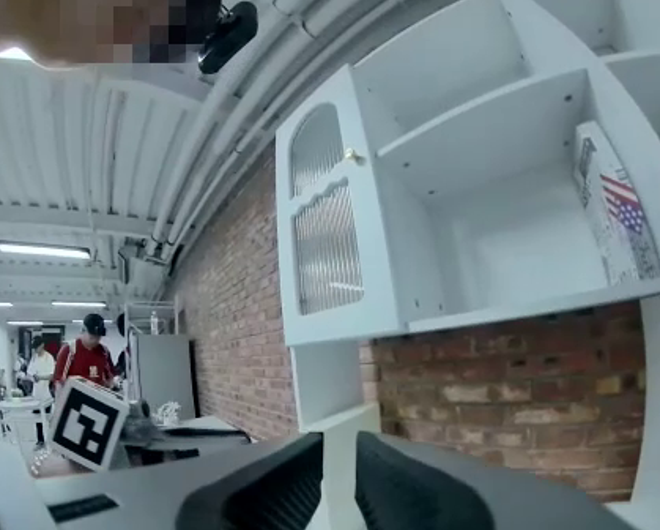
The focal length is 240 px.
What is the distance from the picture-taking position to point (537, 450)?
1.071 ft

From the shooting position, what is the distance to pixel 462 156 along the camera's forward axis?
1.409ft

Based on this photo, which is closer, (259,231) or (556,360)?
(556,360)

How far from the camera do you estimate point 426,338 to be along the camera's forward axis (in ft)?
1.963

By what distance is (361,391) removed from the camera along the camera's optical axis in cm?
62.3

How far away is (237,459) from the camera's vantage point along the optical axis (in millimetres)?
63

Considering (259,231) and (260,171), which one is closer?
(259,231)

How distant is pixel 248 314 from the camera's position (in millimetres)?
1346

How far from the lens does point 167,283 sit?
357.2 cm

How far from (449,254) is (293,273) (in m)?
0.366

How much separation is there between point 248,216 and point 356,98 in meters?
1.190

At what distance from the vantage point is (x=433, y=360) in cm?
56.9

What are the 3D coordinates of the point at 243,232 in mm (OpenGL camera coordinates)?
(-562, 221, -1541)

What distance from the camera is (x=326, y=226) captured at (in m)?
0.496

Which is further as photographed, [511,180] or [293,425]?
[293,425]

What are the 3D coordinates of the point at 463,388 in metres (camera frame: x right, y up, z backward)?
(0.341, -0.300, -0.495)

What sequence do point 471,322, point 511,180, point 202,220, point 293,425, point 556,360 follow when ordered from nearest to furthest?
1. point 471,322
2. point 556,360
3. point 511,180
4. point 293,425
5. point 202,220

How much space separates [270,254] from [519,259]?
109.1cm

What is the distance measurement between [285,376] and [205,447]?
3.038 feet

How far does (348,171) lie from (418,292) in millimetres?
264

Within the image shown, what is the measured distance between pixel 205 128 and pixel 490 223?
4.930 feet

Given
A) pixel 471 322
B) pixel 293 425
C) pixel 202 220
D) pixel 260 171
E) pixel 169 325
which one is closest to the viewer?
pixel 471 322

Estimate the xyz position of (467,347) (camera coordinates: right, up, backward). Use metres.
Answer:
(0.344, -0.195, -0.517)
